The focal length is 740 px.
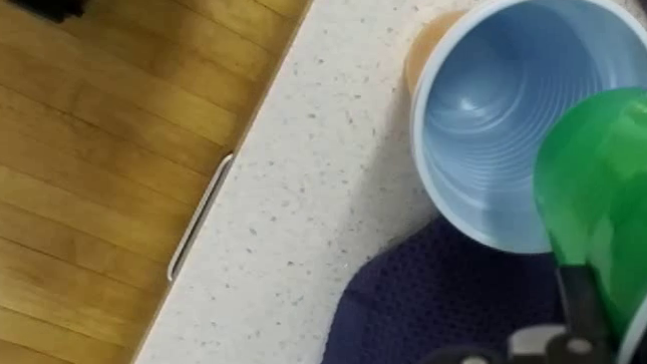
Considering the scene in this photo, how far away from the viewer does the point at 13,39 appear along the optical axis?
123.1cm

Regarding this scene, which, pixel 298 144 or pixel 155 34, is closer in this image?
pixel 298 144

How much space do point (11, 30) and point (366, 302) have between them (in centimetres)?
102.4

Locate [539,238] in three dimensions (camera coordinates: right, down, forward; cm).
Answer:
(8.3, 2.1, 27.4)

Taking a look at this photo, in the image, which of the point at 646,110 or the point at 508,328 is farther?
the point at 508,328

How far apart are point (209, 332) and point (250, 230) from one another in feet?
0.20

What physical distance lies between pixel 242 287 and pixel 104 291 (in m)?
1.04

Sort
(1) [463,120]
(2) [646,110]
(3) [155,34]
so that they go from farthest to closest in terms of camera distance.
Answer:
(3) [155,34] > (1) [463,120] > (2) [646,110]

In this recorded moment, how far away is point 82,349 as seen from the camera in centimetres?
139.7

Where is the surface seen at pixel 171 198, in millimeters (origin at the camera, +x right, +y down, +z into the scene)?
(-252, 30, 1316)

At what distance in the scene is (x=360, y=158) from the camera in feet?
1.23

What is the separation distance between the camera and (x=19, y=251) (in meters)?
1.34

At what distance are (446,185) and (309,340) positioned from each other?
0.520ft

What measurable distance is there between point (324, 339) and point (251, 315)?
4.1 centimetres

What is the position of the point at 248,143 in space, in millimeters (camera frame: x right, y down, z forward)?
(-35, -18, 371)

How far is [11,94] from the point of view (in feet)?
4.12

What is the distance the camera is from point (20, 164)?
4.235 feet

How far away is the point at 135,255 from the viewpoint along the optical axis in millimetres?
1344

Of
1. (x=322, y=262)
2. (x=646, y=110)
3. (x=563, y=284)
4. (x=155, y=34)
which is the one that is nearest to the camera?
(x=563, y=284)

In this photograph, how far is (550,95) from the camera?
1.057 ft

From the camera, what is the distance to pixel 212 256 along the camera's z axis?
1.264 ft

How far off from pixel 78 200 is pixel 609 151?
1.23 m
